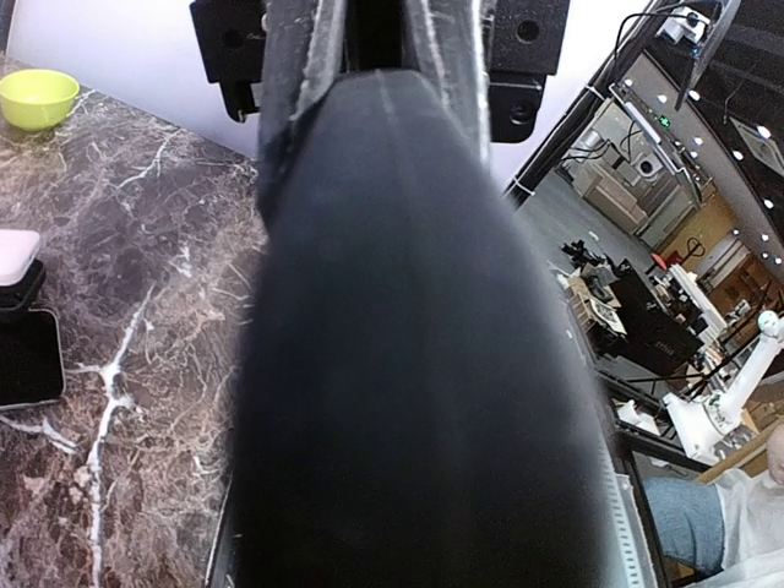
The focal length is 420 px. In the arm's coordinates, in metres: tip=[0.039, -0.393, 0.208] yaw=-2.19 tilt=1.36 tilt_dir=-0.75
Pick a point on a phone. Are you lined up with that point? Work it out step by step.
Phone: at (31, 355)
Going straight down, the gripper lands: below the picture
Gap right in the picture: about -0.182 m
Gap up in the picture: about 0.107 m
Picture right, in the arm's axes = (cos(yaw), sin(yaw)) = (cos(-2.19), sin(-2.19)) = (-0.580, -0.814)
Picture up, in the arm's axes = (-sin(yaw), cos(yaw)) = (0.814, -0.580)
Move = gap right * picture right + gap up * picture up = -0.182 * (-0.580, -0.814) + 0.107 * (0.814, -0.580) = (0.193, 0.086) m
New position = tip + move = (0.039, -0.393) + (0.193, 0.086) = (0.232, -0.307) m
Distance to move = sqrt(0.193^2 + 0.086^2) = 0.211 m
Lined up (within 0.02 m)? 0.211 >= 0.02, so no
